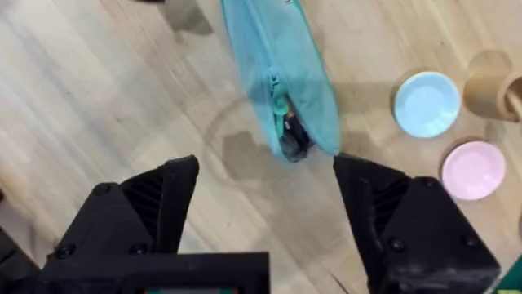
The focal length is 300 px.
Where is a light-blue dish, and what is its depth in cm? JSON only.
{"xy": [426, 104], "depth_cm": 36.9}
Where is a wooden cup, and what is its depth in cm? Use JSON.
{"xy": [489, 93], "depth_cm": 33.2}
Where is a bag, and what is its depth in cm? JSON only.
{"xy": [280, 77], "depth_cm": 28.4}
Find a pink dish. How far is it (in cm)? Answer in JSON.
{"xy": [472, 170], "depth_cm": 38.7}
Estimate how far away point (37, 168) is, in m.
0.401
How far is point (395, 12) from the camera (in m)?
0.355
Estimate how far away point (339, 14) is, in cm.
35.6
